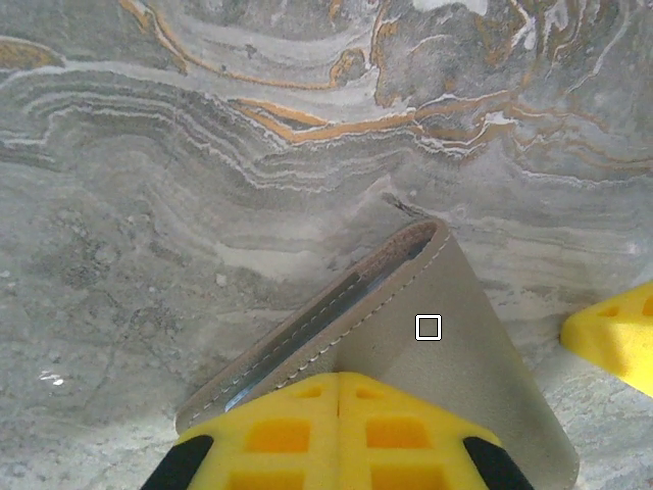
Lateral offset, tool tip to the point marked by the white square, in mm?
22mm right

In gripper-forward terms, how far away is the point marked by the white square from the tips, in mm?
9mm

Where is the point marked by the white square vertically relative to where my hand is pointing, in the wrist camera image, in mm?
13mm up

